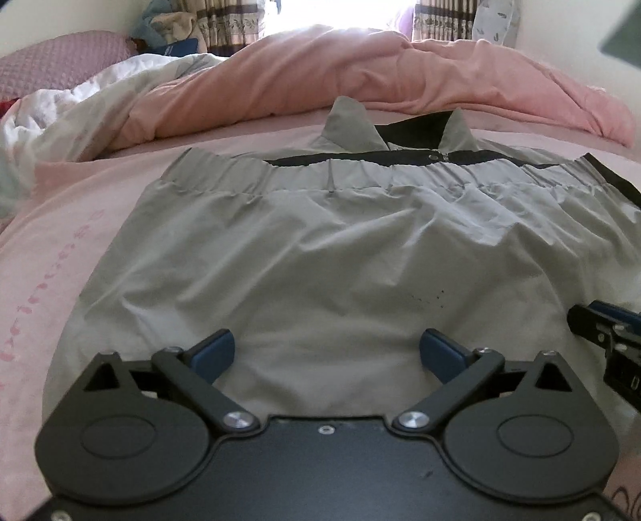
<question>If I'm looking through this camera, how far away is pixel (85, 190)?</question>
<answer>Depth: 12.5 in.</answer>
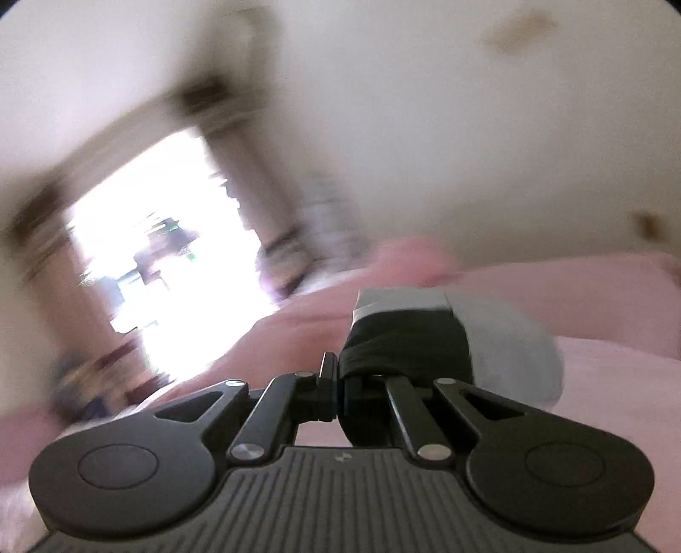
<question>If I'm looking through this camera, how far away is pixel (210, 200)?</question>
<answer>Depth: 109.4 in.</answer>
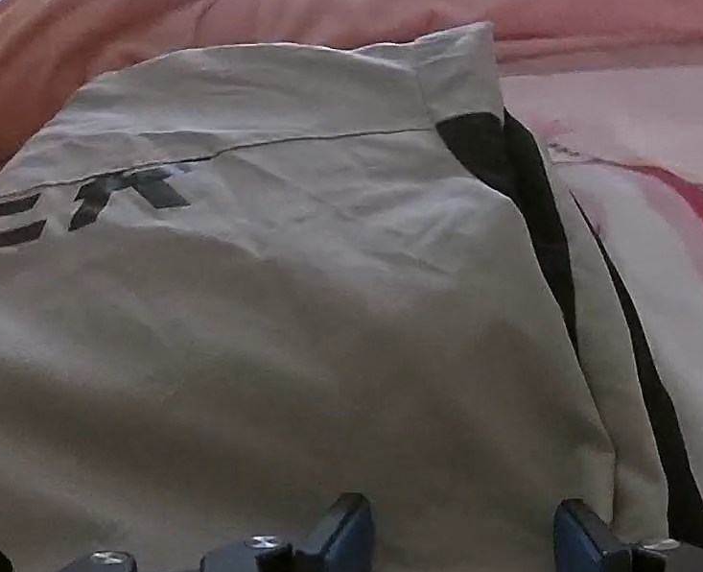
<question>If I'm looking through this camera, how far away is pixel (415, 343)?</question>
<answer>Depth: 6.3 in.</answer>
